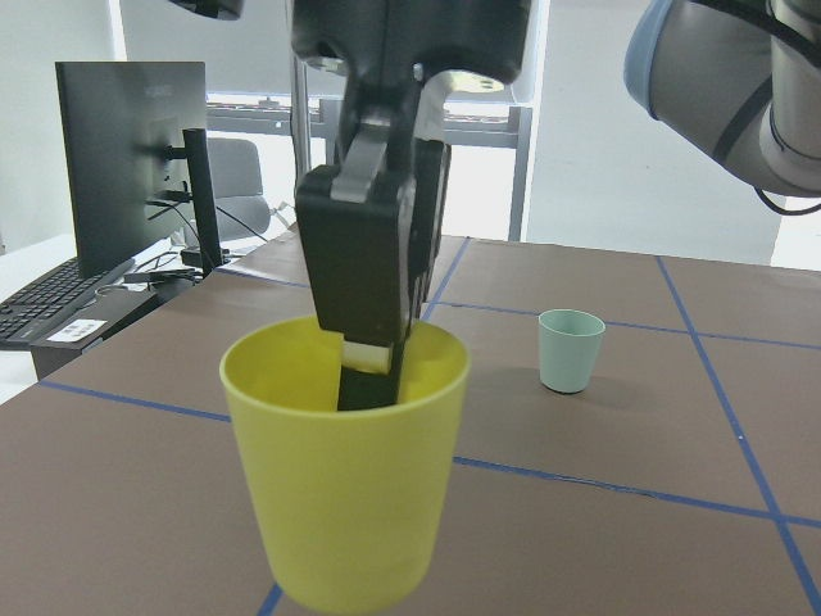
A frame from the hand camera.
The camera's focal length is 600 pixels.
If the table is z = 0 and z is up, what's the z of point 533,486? 0.0in.
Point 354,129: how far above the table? 13.8in.
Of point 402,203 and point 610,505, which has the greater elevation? Point 402,203.
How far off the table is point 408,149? 13.6in.
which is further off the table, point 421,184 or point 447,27 Point 447,27.
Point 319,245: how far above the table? 12.5in.
